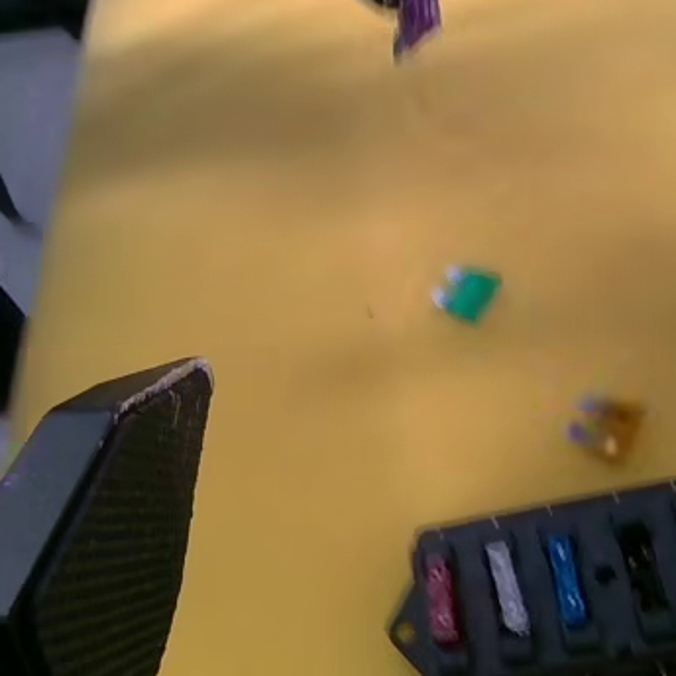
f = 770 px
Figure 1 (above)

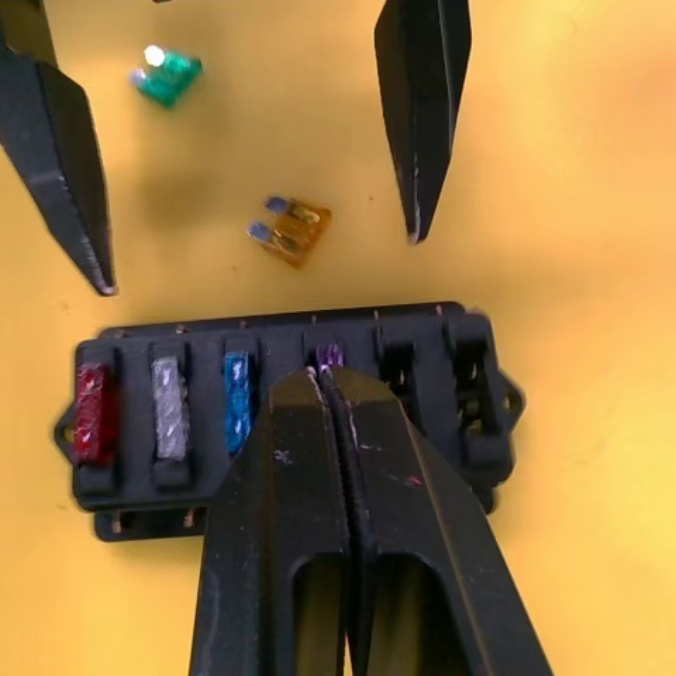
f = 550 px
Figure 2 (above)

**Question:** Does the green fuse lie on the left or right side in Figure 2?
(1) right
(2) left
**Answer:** (2) left

